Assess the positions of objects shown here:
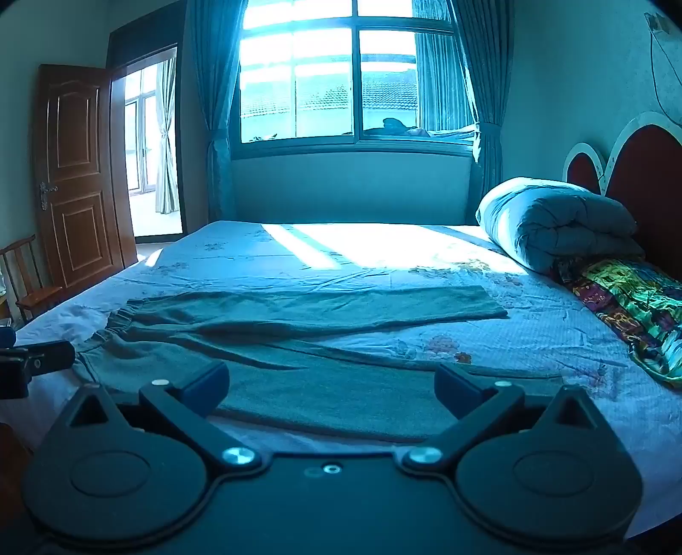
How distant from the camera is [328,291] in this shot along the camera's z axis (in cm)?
75.9

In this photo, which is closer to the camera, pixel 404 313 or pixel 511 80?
pixel 404 313

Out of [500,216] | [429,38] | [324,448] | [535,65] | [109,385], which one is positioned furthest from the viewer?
[429,38]

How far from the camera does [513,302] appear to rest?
0.68 metres

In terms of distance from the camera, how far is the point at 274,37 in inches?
65.87

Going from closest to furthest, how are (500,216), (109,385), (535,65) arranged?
(109,385) < (500,216) < (535,65)

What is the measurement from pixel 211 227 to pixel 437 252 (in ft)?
3.71

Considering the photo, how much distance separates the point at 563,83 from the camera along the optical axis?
3.716 ft

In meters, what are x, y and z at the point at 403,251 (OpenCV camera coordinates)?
(0.238, -0.138, 1.074)

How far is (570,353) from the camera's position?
467 mm

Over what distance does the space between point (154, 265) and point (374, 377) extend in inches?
35.50

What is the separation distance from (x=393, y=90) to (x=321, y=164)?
2.717 ft

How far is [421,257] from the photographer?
99.8 cm

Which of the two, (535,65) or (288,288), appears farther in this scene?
(535,65)

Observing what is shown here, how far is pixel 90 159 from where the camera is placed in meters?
1.80

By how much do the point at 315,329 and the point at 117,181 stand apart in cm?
263.1

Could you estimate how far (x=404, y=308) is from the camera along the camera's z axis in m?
0.67

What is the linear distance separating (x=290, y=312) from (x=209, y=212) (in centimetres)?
153.6

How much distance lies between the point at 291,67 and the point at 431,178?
1.27m

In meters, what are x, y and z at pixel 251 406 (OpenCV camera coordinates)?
(-0.110, 0.152, 0.392)

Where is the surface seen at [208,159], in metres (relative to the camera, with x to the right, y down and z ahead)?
(-0.804, -0.840, 1.785)

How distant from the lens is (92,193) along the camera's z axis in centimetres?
190.2

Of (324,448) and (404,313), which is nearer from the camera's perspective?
(324,448)
